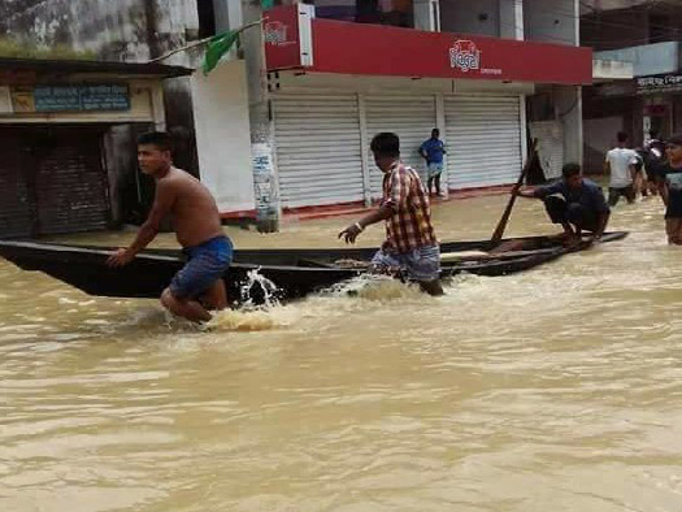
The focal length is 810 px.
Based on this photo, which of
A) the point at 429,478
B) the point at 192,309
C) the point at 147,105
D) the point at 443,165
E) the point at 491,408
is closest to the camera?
the point at 429,478

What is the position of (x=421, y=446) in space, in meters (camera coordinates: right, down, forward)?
(0.32, 0.75, 3.20)

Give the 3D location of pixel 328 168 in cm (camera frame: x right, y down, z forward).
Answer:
(-27, -181, 1681)

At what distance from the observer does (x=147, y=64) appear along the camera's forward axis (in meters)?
12.2

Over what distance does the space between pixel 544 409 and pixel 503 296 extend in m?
3.19

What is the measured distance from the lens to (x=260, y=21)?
12102 millimetres

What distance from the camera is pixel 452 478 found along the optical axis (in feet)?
9.43

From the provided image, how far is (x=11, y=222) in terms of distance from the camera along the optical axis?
42.9 ft

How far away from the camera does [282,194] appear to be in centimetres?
1597

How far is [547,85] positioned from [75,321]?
18505 mm

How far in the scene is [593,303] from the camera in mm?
6238

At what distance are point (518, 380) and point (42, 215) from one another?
1111 cm

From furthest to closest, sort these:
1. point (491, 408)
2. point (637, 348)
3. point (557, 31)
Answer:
point (557, 31)
point (637, 348)
point (491, 408)

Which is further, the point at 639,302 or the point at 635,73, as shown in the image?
the point at 635,73

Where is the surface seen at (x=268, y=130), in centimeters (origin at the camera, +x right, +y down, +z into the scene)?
(-117, -201, 1305)

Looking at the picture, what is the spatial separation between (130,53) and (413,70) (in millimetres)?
5702

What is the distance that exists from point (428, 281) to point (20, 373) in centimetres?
313

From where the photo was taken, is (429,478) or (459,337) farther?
(459,337)

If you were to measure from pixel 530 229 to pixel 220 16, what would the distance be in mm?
7076

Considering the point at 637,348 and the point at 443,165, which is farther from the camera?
the point at 443,165

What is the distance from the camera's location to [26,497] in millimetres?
2866

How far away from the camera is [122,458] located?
3219 mm

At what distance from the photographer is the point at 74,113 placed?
40.0ft
